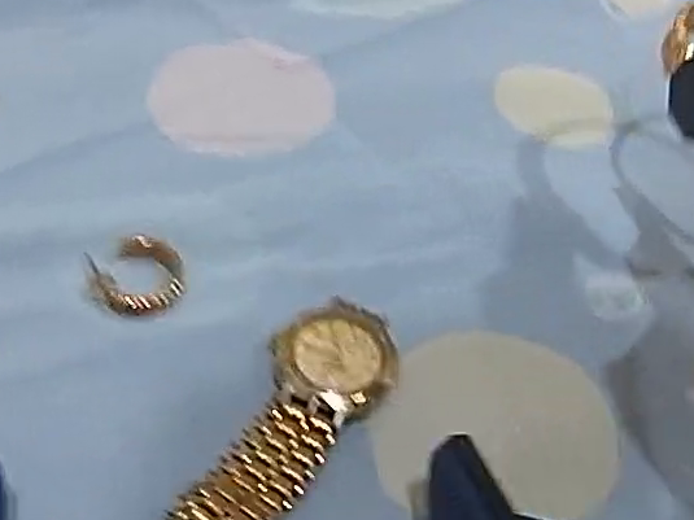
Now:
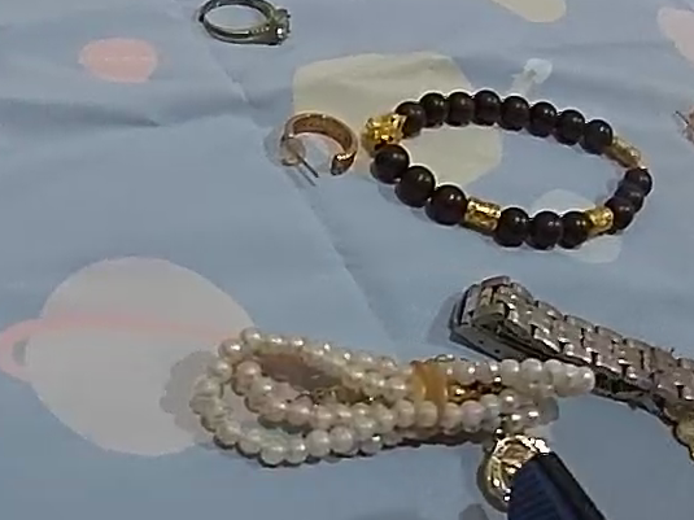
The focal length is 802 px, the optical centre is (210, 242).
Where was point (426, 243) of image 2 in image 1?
out of view
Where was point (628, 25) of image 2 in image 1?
[86, 113]
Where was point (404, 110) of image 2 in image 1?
out of view
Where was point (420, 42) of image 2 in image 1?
out of view
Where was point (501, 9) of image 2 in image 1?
out of view
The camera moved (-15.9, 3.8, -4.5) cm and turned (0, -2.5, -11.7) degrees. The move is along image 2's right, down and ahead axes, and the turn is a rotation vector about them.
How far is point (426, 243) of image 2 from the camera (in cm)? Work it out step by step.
Same point in image 1: out of view, so can't triangulate
Depth by eye: about 16.6 cm
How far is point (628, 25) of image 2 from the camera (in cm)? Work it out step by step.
Same point in image 1: (86, 113)
Lens distortion: too large to triangulate
Depth by eye: about 24.2 cm
